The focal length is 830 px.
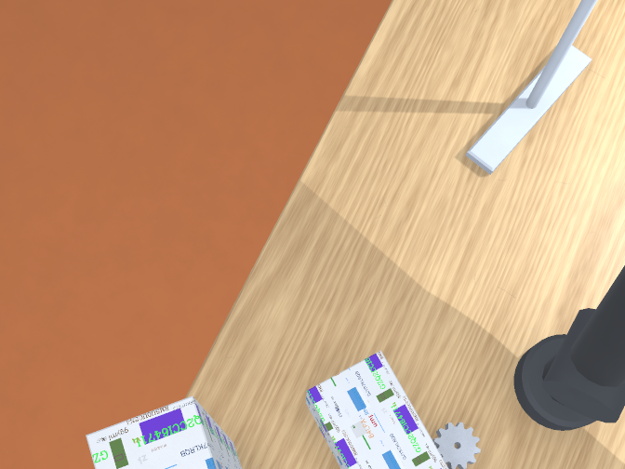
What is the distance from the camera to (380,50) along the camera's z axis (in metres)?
0.82

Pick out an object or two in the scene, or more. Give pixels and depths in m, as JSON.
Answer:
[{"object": "gear", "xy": [460, 441], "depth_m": 0.685}]

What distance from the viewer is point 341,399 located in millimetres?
638

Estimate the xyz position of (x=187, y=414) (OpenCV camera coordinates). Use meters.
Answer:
(-0.065, 0.093, 0.426)

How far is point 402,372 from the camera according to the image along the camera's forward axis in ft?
2.36

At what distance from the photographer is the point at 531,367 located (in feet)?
2.25

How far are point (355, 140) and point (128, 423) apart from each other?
0.43m

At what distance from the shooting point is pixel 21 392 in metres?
1.49

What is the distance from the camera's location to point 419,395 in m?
0.71

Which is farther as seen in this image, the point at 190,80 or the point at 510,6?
the point at 190,80

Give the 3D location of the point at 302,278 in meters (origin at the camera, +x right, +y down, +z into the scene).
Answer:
(-0.009, 0.040, 0.745)

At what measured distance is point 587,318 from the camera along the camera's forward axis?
0.62 m

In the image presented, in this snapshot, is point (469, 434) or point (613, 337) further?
point (469, 434)

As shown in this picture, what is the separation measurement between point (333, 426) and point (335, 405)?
0.02 metres

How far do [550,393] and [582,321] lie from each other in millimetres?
62

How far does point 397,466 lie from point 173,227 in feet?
3.42

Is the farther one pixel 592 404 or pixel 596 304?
pixel 596 304

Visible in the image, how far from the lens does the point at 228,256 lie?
5.163 ft
